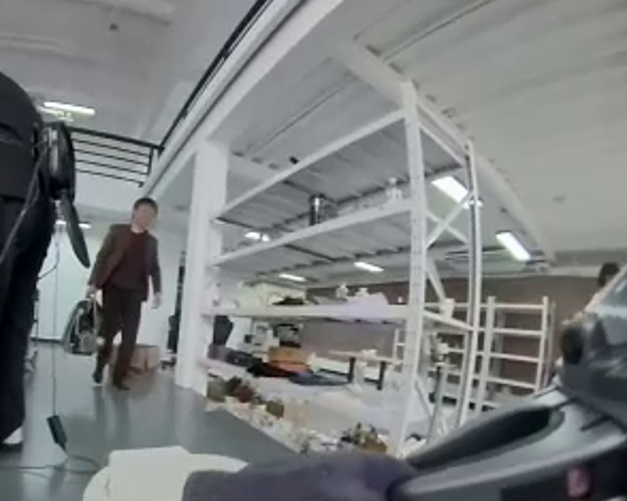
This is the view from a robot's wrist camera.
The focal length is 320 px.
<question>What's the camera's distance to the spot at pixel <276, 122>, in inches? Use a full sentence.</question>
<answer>From where the picture was taken, the spot at pixel <276, 122> is about 129.0 inches away.</answer>
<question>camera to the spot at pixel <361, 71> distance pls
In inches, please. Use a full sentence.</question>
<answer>Looking through the camera, the spot at pixel <361, 71> is about 93.0 inches away.</answer>
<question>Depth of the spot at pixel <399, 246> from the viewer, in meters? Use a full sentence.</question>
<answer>The distance from the camera to the spot at pixel <399, 246> is 2.066 meters.</answer>
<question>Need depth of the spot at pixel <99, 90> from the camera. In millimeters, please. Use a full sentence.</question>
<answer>Relative to the camera, the spot at pixel <99, 90> sits at a depth of 5598 millimeters.</answer>
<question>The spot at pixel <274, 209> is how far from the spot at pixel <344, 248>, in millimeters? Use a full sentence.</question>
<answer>Between the spot at pixel <344, 248> and the spot at pixel <274, 209>, the distance is 763 millimeters.</answer>
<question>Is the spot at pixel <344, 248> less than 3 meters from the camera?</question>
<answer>Yes.</answer>
